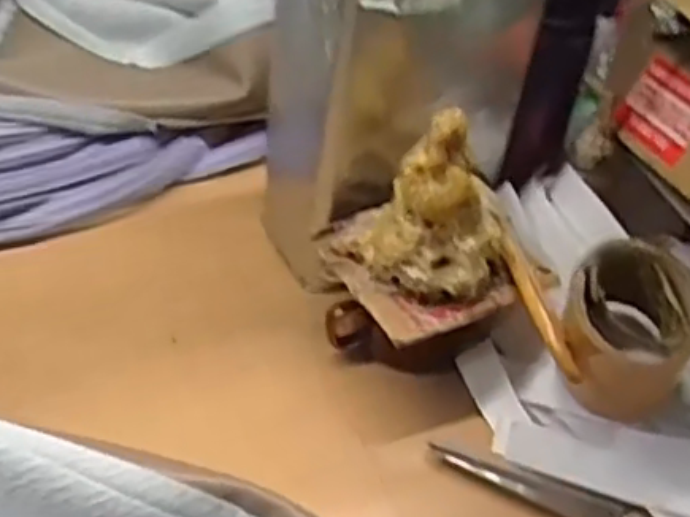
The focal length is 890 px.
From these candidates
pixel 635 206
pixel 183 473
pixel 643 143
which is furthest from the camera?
pixel 635 206

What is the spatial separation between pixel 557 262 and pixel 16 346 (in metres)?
0.363

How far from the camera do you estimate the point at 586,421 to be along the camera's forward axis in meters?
0.552

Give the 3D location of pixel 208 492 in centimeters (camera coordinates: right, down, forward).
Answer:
(-6.1, 10.4, 38.9)

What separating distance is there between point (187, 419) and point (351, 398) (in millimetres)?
103

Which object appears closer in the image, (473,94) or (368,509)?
(368,509)

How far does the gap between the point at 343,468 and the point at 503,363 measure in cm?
13.7

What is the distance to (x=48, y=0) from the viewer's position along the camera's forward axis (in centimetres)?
70.5

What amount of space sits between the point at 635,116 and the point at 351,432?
0.988 feet

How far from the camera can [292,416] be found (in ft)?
1.807

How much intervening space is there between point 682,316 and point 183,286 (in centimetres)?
32.7

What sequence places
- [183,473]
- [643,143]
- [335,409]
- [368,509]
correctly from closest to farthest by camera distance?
1. [183,473]
2. [368,509]
3. [335,409]
4. [643,143]

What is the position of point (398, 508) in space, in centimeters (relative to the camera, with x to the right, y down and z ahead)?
(3.1, 14.2, 49.8)

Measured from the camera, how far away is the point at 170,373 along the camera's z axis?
57.0cm

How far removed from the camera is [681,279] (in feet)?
1.702

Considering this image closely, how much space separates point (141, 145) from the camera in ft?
2.339

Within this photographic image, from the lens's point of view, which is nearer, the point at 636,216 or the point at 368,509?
the point at 368,509

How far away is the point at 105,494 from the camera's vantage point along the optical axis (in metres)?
0.377

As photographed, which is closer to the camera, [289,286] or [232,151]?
[289,286]

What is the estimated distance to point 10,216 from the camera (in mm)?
661

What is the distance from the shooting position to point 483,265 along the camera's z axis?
1.776ft

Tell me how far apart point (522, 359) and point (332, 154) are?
0.601ft

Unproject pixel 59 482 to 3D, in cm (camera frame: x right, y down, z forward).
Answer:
(-12.5, 9.8, 38.0)
